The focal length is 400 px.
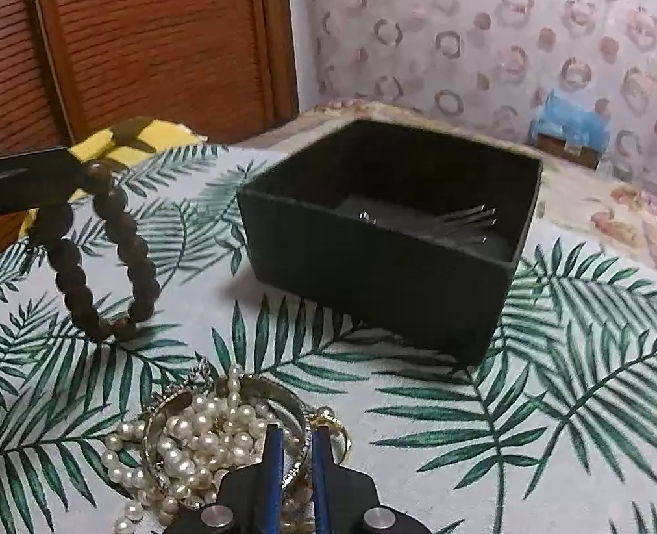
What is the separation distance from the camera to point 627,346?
0.169m

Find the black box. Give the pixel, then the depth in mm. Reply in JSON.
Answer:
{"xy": [390, 253], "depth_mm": 157}

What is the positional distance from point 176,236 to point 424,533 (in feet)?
0.818

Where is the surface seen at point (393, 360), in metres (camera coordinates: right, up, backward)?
(0.029, -0.041, -0.172)

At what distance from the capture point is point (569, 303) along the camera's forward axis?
7.71 inches

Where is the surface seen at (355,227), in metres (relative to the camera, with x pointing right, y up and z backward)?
(0.011, 0.016, -0.159)

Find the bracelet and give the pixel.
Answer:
[104, 265]

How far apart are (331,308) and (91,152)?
61.0 cm

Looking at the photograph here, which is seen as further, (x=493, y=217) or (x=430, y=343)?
(x=493, y=217)

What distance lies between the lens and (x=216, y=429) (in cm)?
13.1

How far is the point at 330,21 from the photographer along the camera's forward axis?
1.933 m

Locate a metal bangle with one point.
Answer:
[292, 402]

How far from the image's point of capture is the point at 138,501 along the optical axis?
0.392 feet

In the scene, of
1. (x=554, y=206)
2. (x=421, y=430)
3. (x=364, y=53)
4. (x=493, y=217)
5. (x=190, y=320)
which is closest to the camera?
(x=421, y=430)

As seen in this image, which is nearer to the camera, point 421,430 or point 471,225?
point 421,430

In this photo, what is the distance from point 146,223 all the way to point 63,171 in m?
0.190

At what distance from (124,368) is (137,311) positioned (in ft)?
0.096

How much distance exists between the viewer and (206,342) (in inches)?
7.29

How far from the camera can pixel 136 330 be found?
195 mm

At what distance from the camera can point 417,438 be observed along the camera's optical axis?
0.141 m
